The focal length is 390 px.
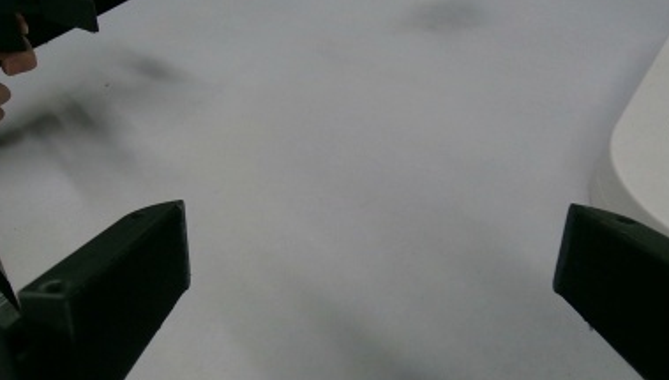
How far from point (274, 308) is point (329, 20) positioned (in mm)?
269

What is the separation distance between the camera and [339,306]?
0.569 ft

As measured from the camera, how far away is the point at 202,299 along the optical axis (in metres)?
0.19

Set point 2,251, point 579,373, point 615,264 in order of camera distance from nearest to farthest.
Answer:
1. point 615,264
2. point 579,373
3. point 2,251

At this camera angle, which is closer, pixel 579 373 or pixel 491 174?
pixel 579 373

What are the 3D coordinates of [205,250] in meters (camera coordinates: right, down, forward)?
(-0.071, 0.033, 0.211)

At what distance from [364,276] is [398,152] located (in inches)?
3.13

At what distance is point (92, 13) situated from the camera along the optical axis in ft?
0.92

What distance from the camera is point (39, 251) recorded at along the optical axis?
239 millimetres

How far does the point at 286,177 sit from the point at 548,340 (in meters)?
0.15

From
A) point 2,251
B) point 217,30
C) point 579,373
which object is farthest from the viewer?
point 217,30

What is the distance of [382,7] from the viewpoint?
13.31 inches

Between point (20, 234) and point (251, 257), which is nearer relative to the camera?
point (251, 257)

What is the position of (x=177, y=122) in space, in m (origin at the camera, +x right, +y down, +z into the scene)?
(-0.123, -0.052, 0.297)

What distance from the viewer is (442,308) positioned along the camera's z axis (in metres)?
0.16

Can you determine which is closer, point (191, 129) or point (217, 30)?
point (191, 129)

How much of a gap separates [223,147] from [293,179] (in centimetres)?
6.7

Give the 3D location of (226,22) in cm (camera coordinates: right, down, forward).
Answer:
(-11.2, -17.5, 39.5)

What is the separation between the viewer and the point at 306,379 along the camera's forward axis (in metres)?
0.16

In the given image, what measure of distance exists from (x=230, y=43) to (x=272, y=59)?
0.07m

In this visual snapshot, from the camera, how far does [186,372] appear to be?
170 mm

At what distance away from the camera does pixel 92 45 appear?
43.7 centimetres

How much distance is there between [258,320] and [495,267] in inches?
4.29
